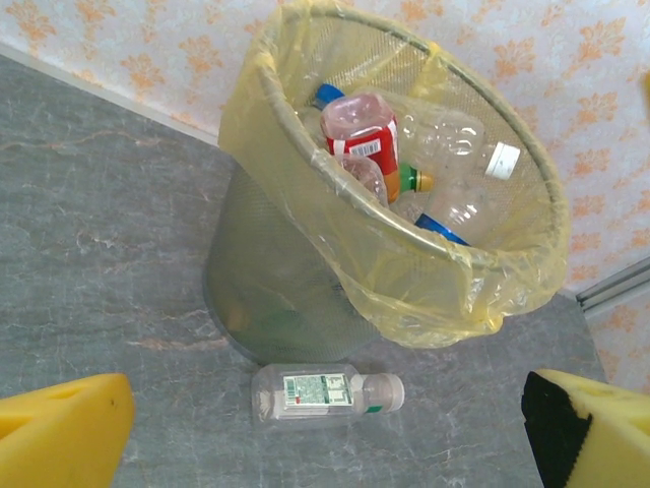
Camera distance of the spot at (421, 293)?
23.9 cm
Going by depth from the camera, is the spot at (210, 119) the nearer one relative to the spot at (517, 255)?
nope
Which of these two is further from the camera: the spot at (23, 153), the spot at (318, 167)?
the spot at (23, 153)
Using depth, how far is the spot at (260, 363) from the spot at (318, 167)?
27.9 cm
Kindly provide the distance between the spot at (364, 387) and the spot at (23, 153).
46.1 cm
